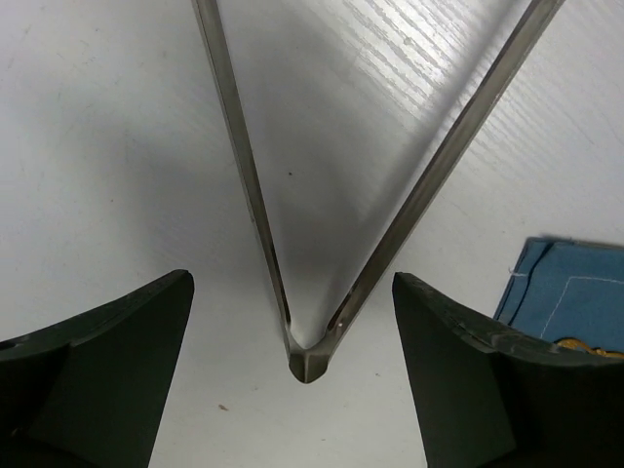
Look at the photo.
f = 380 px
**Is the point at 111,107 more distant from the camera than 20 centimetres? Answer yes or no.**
no

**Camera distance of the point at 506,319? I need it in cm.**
20.2 centimetres

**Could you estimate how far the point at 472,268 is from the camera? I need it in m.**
0.190 metres

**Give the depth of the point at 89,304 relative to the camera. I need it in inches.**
8.3 inches

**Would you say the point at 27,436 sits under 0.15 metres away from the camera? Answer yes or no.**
yes

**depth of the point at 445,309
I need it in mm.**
102 millimetres

